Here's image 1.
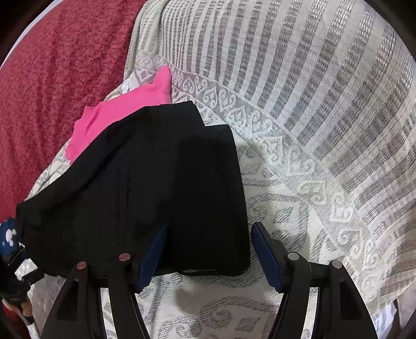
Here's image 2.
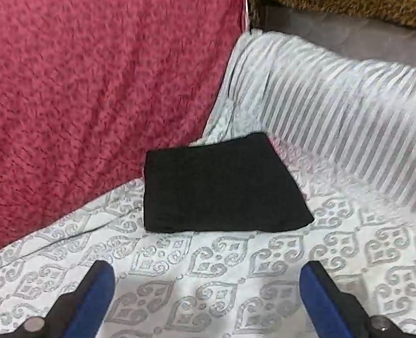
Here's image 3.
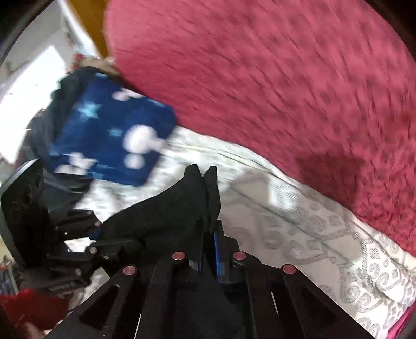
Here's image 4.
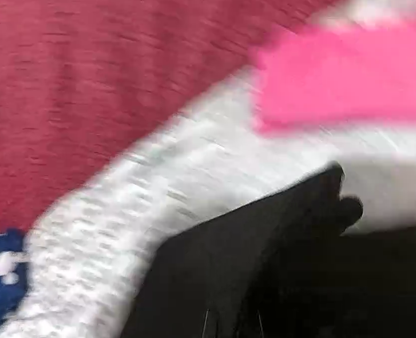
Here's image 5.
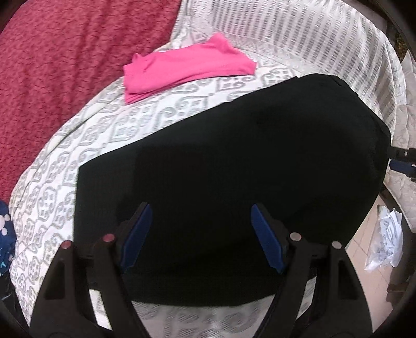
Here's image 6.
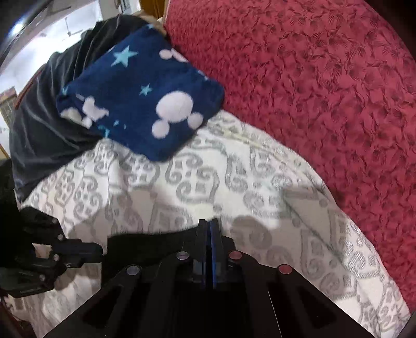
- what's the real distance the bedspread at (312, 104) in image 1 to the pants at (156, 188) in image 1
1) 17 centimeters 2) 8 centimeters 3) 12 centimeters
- 1) 17 centimeters
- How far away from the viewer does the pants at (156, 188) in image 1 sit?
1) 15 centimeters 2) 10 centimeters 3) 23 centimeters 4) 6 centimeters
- 1) 15 centimeters
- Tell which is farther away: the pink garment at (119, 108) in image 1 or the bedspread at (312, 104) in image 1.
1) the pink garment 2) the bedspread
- 1) the pink garment
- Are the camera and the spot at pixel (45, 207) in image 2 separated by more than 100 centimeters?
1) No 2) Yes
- 1) No
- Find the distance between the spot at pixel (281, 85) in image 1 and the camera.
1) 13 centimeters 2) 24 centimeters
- 1) 13 centimeters
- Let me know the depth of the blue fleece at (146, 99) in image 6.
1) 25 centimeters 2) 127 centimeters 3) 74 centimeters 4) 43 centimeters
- 1) 25 centimeters
